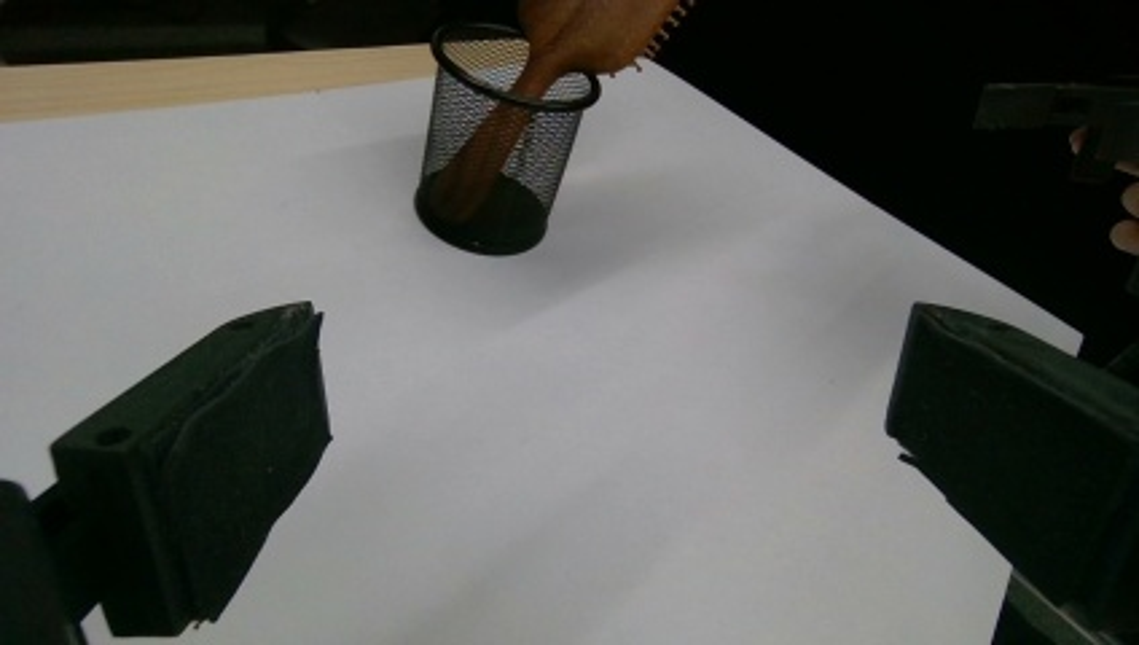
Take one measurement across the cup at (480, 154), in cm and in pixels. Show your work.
Actual size: about 12.2 cm
Edge pixels: (448, 240), (524, 42)
Size in pixels = sqrt((524 - 448)^2 + (240 - 42)^2) = 212 px
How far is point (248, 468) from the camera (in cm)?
6.7
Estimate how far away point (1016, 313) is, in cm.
47.3
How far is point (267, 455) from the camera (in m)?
0.071
